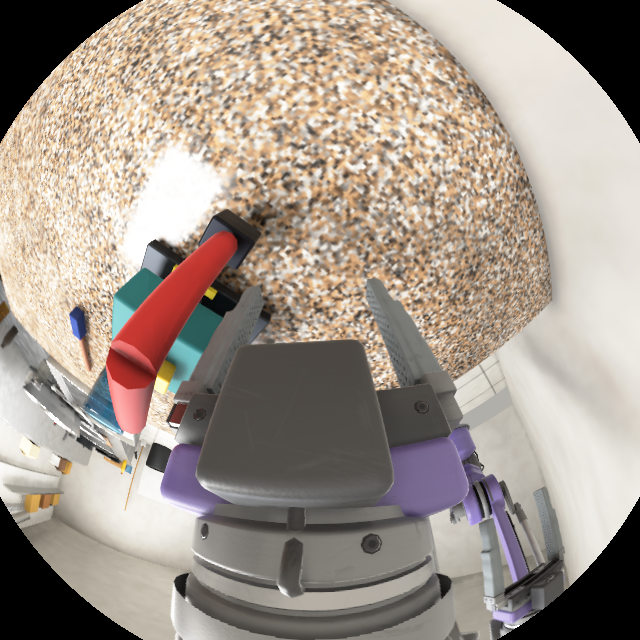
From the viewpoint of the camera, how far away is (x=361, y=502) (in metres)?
0.026

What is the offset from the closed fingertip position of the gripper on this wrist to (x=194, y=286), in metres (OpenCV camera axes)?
(-0.054, 0.006, -0.076)

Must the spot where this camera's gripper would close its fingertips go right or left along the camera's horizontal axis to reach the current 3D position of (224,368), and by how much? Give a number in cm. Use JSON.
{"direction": "left", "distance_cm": 3.9}

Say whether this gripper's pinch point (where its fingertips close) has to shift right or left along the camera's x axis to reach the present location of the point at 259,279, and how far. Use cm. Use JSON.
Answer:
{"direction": "left", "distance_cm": 6.0}

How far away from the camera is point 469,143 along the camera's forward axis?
0.435 feet

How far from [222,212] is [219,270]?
6.0 cm

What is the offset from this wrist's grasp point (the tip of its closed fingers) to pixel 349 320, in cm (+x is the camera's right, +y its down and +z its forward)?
(4.1, 2.3, 10.2)

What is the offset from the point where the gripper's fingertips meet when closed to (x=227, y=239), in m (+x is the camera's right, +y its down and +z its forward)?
(-0.058, -0.033, -0.032)

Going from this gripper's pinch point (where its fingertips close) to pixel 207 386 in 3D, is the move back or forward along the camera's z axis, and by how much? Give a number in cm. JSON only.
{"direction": "back", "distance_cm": 8.6}

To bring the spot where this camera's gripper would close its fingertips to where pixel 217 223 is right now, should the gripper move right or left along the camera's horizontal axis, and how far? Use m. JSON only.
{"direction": "left", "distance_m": 0.069}

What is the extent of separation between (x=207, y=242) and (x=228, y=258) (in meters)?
0.018

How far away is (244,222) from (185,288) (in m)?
0.099

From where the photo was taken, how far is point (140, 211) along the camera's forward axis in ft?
0.536

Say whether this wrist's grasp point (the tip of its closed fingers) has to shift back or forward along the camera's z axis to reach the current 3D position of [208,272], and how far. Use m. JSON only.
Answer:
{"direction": "back", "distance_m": 0.062}

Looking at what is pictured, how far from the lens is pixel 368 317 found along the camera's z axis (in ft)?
0.878

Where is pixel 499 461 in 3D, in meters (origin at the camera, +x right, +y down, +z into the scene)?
(3.205, 2.527, 2.408)

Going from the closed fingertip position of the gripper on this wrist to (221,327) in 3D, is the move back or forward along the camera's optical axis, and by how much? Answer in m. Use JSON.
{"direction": "back", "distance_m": 0.051}

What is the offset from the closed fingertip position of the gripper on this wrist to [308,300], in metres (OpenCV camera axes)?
(-0.008, 0.000, 0.082)

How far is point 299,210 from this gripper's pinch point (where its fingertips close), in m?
0.082

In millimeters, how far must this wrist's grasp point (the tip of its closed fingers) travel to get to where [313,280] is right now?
69
